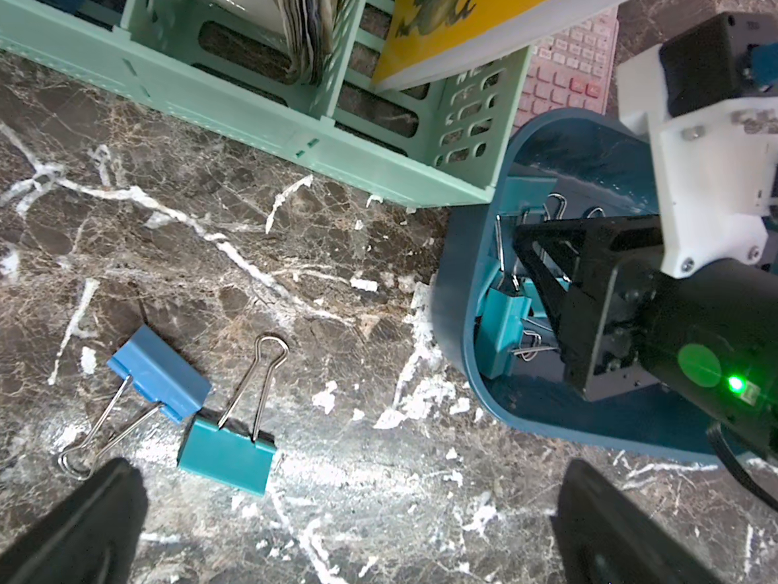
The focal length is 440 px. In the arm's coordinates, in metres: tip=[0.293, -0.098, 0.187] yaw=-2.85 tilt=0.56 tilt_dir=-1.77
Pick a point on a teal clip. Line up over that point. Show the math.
Teal clip: pixel (227, 457)
Where the gripper would land: (261, 327)
Gap right in the image ≈ -0.020 m
Gap up in the image ≈ -0.065 m
Image right, in the arm's axes = (cos(yaw), sin(yaw)) = (cos(-2.85), sin(-2.85)) = (-0.958, -0.287)
Image up, in the arm's axes = (-sin(yaw), cos(yaw)) = (0.287, -0.958)
Move = gap right × image right + gap up × image up = -0.020 × (-0.958, -0.287) + (-0.065) × (0.287, -0.958) = (0.001, 0.068) m
Target = tip + move = (0.293, -0.098) + (0.001, 0.068) = (0.294, -0.030) m
Length of the move = √(0.001² + 0.068²) = 0.068 m
Lined up before moving (within 0.02 m)? 0.068 ≥ 0.02, so no
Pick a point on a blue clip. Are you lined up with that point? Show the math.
Blue clip: pixel (160, 371)
Where the gripper would land: (261, 327)
Gap right in the image ≈ -0.054 m
Gap up in the image ≈ -0.015 m
Image right, in the arm's axes = (cos(yaw), sin(yaw)) = (cos(-2.85), sin(-2.85)) = (-0.958, -0.287)
Image up, in the arm's axes = (-sin(yaw), cos(yaw)) = (0.287, -0.958)
Move = gap right × image right + gap up × image up = -0.054 × (-0.958, -0.287) + (-0.015) × (0.287, -0.958) = (0.047, 0.030) m
Target = tip + move = (0.293, -0.098) + (0.047, 0.030) = (0.340, -0.068) m
Length of the move = √(0.047² + 0.030²) = 0.056 m
Lined up (within 0.02 m)? 0.056 ≥ 0.02, so no
